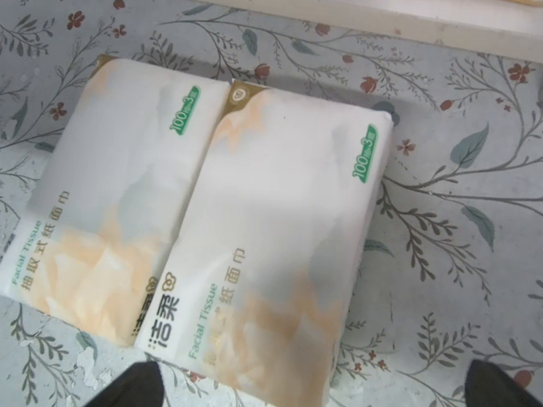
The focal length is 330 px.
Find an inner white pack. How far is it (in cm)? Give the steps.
Location: (246, 313)
Endpoints: (187, 211), (356, 270)
Apparent size = sqrt((356 - 187)^2 + (270 - 211)^2) = 179 px
Physical size: about 8.5 cm
Distance = focal length * physical size / apparent size = 330 * 8.5 / 179 = 15.7 cm
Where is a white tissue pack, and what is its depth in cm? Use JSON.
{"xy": [92, 239], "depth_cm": 16.1}
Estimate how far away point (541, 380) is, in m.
0.174
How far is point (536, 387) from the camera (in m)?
0.173
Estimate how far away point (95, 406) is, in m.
0.074
